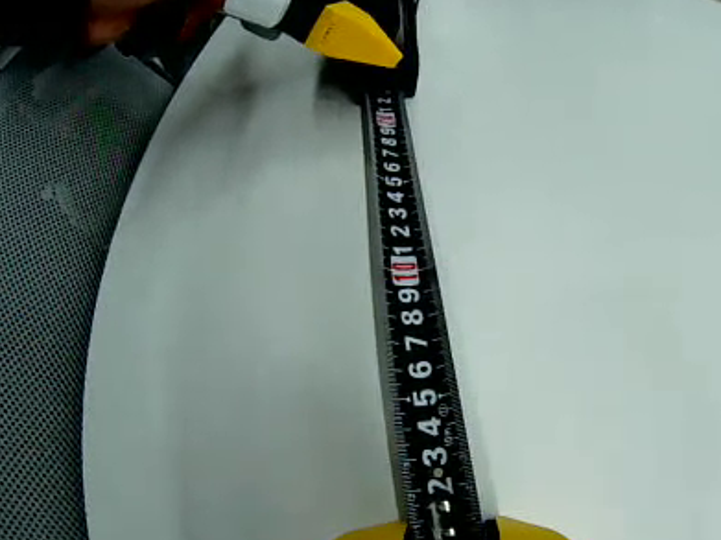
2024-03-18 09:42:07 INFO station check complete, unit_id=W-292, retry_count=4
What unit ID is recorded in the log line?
The unit ID recorded in the log line is W-292.

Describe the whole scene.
A black measuring tape with white numbers is stretched out across a pale surface with a curved edge. At the top, its far end meets a dark object beside a yellow pointed piece, and more yellow shows at the bottom edge. A dark, finely textured area lies to the left of the surface.

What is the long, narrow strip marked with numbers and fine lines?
It is the extended blade of a measuring tape.

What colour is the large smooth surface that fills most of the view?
White or pale grey

Between the point at (677, 308) and the spot at (380, 15), what's the distance in cm? A rough figure will do.
22 cm

How far from the camera would you say the spot at (380, 15) is in cm? A rough figure will do.
19 cm

